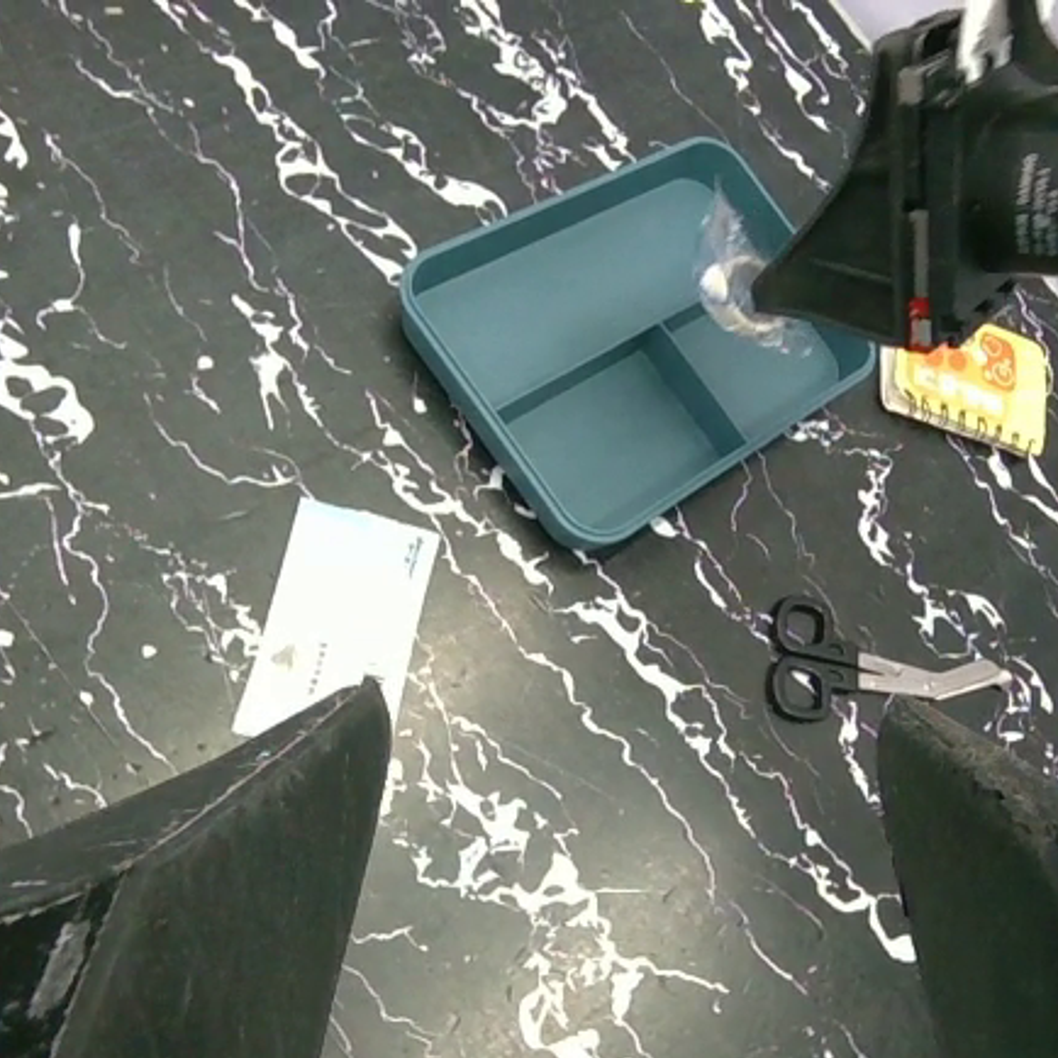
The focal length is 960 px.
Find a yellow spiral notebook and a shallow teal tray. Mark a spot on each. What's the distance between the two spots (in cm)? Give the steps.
Yellow spiral notebook: pixel (983, 388), depth ~ 55.2 cm
Shallow teal tray: pixel (554, 318), depth ~ 47.0 cm
Offset in the image plane ~ 24.2 cm
Depth offset = 55.2 - 47.0 = 8.2 cm
Distance = sqrt(offset in the image plane**2 + depth offset**2) = sqrt(24.2**2 + 8.2**2) = 25.6 cm
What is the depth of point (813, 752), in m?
0.457
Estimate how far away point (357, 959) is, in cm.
35.9
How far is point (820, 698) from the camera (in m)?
0.463
